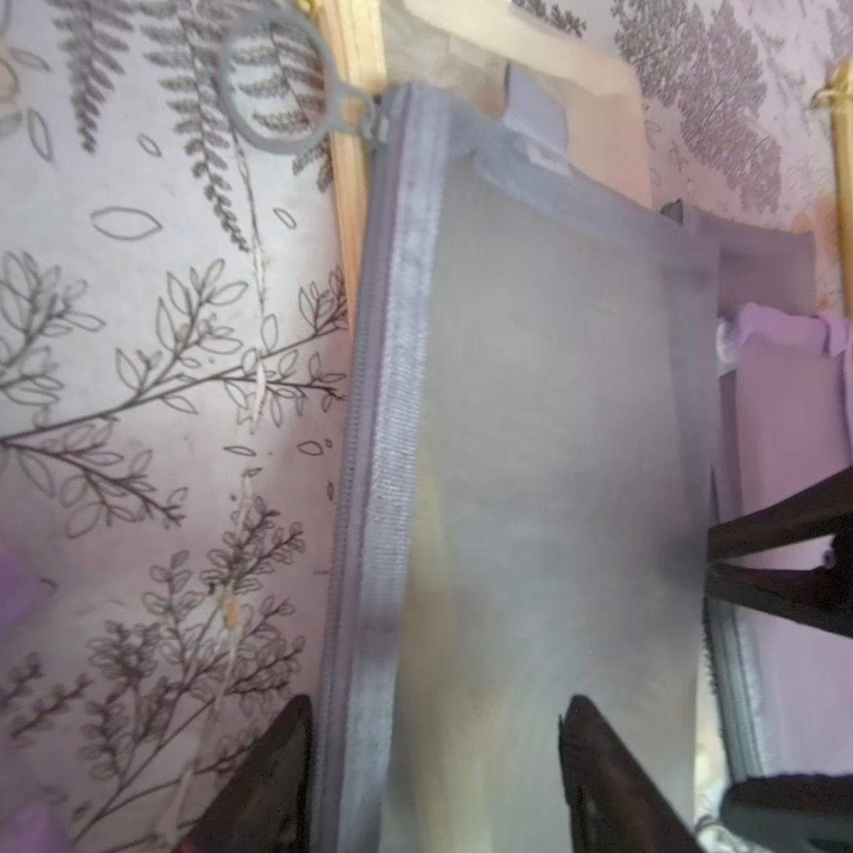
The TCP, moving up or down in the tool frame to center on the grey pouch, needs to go 1.5 cm up.
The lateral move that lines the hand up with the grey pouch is 2.1 cm right.
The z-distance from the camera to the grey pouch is 12.6 cm.
